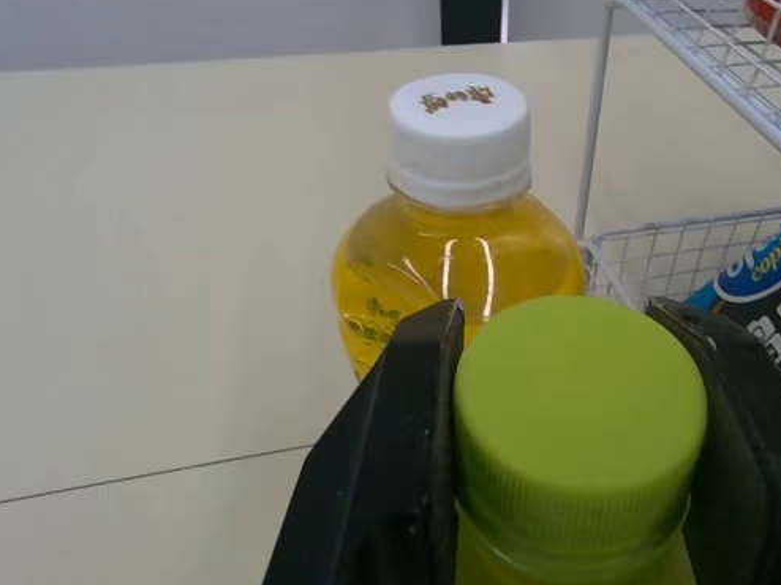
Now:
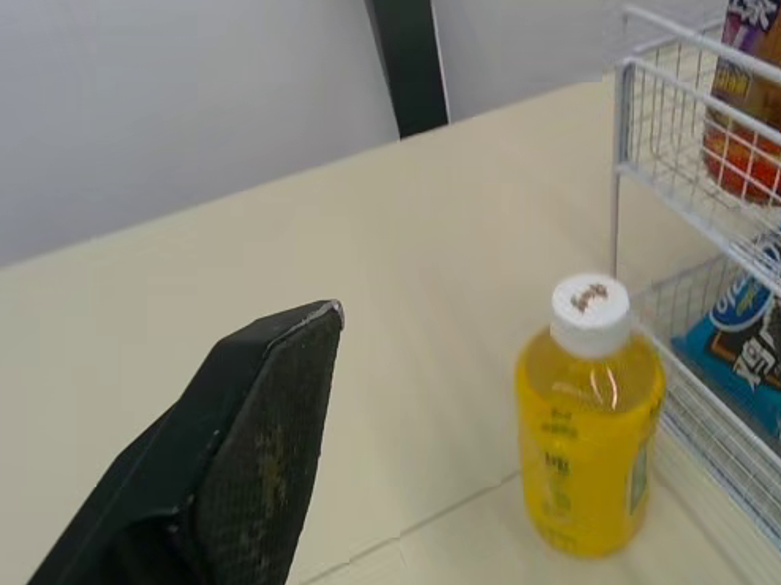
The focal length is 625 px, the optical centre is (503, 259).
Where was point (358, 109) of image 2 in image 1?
[397, 9]
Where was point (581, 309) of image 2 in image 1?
[431, 108]
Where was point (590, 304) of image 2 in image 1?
[452, 105]
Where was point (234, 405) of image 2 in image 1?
on the gripper
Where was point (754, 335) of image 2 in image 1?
[769, 312]
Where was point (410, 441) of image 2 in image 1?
[268, 349]
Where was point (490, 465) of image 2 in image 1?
hidden
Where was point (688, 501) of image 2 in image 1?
hidden
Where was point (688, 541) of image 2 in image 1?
out of view
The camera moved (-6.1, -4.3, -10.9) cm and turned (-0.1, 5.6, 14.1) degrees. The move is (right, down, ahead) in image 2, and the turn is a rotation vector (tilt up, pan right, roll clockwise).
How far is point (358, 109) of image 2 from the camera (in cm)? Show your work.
Same point in image 1: (397, 9)
Lens distortion: small
Without the rotation = (397, 9) rotated by (0.1, -5.6, -14.1) degrees = (273, 43)
Shift in x = 273 - 358 = -85 px
Pixels from centre = 273 - 503 = -230 px
Depth = (focal length * move right - pixels from centre * move ahead) / shift = (625 * (-6.1) - (-230) * (-10.9)) / (-85) = (-3812.5 - 2507) / (-85) = -6319.5 / (-85) = 74.3 cm
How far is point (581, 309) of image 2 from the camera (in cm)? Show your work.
Same point in image 1: (431, 108)
Lens distortion: small
Without the rotation = (431, 108) rotated by (0.1, -5.6, -14.1) degrees = (333, 134)
Shift in x = 333 - 581 = -248 px
Pixels from centre = 333 - 503 = -170 px
Depth = (focal length * move right - pixels from centre * move ahead) / shift = (625 * (-6.1) - (-170) * (-10.9)) / (-248) = (-3812.5 - 1853) / (-248) = -5665.5 / (-248) = 22.8 cm
